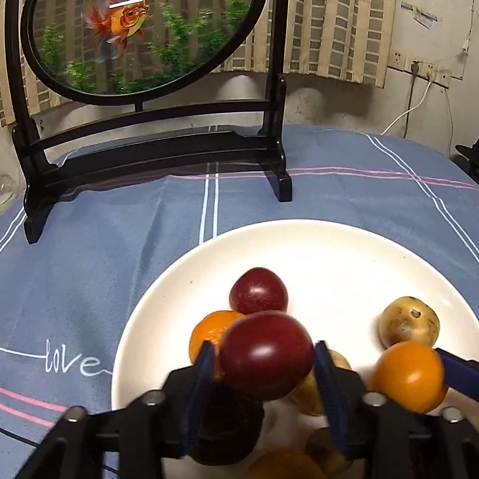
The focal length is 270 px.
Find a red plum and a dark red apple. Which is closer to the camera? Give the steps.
Red plum: at (258, 290), depth ≈ 17.1 cm
Dark red apple: at (266, 356), depth ≈ 9.2 cm
Compare the depths: 9.2 < 17.1
Closer: dark red apple
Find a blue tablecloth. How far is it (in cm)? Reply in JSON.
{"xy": [40, 270], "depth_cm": 22.2}
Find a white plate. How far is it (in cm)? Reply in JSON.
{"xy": [333, 253], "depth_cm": 22.6}
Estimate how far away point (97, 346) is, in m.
0.17
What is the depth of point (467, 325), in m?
0.17
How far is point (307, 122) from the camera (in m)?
0.90
